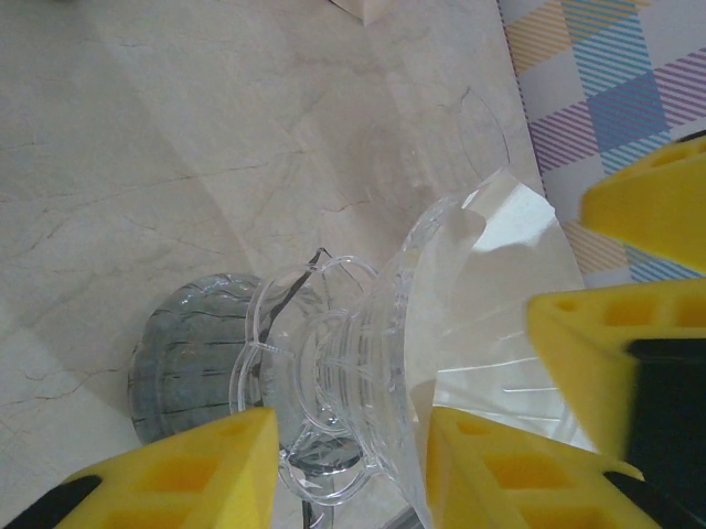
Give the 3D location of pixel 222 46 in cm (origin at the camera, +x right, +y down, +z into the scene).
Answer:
(-8.4, -14.9, 29.1)

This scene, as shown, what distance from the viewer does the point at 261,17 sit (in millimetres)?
322

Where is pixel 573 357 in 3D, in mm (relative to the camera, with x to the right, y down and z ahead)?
(51, 21, 97)

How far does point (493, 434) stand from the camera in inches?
2.93

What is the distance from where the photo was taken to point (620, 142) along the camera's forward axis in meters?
0.63

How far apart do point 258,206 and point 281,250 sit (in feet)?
0.11

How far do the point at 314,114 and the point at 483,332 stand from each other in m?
0.25

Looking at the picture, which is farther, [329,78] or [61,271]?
[329,78]

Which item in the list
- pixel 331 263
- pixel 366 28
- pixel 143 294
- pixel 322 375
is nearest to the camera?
pixel 322 375

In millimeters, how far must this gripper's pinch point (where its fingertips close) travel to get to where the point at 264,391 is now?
66

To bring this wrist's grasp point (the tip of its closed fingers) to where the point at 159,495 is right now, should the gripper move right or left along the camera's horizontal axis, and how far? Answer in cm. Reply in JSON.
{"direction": "left", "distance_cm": 2.6}

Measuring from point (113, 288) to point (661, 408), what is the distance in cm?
22.1

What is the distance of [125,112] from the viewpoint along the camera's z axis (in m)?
0.24

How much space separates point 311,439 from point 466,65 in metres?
0.54

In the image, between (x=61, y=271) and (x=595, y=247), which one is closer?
(x=61, y=271)

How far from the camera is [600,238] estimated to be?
65.8 cm

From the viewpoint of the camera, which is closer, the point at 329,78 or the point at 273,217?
the point at 273,217

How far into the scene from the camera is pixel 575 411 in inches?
4.02

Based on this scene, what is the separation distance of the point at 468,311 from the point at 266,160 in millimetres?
201

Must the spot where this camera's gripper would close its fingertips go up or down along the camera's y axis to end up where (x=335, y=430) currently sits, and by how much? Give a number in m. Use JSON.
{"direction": "down", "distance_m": 0.025}

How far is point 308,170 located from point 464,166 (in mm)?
244

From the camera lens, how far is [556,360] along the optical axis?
105 mm

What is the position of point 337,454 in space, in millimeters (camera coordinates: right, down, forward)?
(-4, 72, 164)

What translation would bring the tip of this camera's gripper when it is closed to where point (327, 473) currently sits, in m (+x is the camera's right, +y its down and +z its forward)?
(-0.008, 0.043, 0.070)

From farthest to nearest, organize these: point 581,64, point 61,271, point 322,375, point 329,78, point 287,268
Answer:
point 581,64, point 329,78, point 287,268, point 61,271, point 322,375

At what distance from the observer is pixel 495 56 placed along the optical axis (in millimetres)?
640

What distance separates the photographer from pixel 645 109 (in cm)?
60.9
